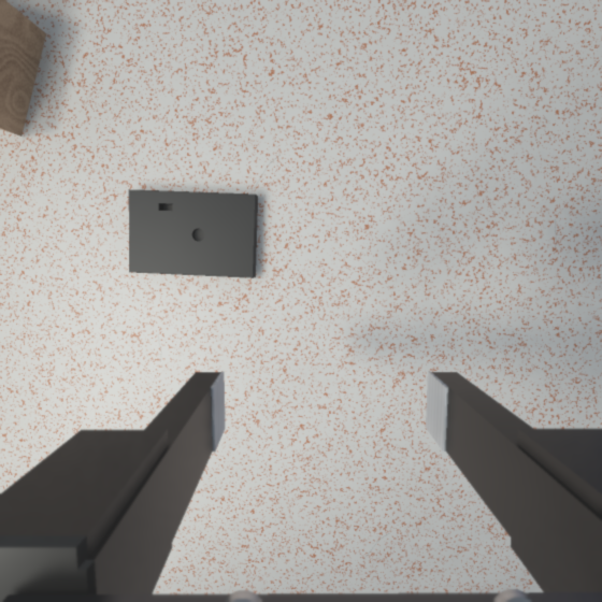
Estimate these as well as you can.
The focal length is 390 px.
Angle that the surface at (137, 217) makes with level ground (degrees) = 0 degrees
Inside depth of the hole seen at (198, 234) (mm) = 4 mm
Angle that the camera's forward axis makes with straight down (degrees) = 7 degrees
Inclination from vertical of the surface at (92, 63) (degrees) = 90 degrees
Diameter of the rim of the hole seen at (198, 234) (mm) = 8 mm
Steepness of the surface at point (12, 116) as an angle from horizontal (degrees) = 90 degrees
